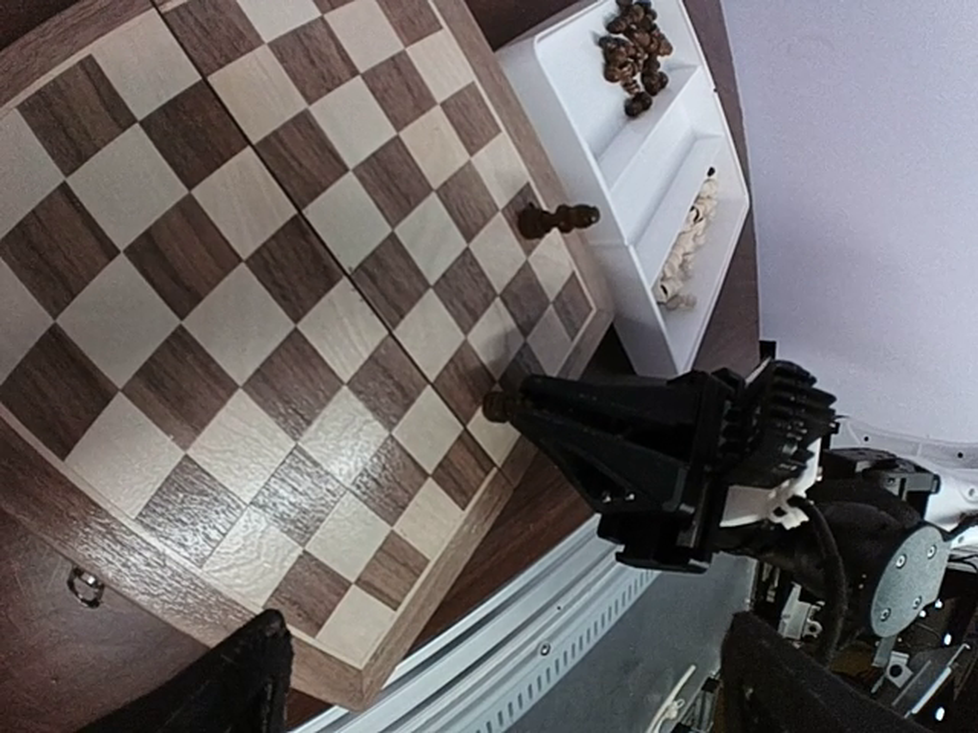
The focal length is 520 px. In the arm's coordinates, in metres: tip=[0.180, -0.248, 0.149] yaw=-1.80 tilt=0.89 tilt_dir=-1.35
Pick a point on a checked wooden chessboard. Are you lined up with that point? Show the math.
Checked wooden chessboard: pixel (272, 283)
Where the gripper would land if it went straight down: (272, 508)
Offset right in the picture ~ 0.003 m
Offset up in the picture ~ 0.082 m
Picture right, in the arm's axes = (cos(yaw), sin(yaw)) = (cos(-1.80), sin(-1.80)) = (-0.227, -0.974)
Picture up, in the arm's axes = (-sin(yaw), cos(yaw)) = (0.974, -0.227)
Move = offset right * picture right + offset up * picture up = 0.003 * (-0.227, -0.974) + 0.082 * (0.974, -0.227) = (0.079, -0.022) m
Goal = tip + move = (0.180, -0.248) + (0.079, -0.022) = (0.259, -0.270) m
Length of the move = sqrt(0.079**2 + (-0.022)**2) = 0.082 m
Lined up (within 0.02 m)? 0.082 >= 0.02, so no
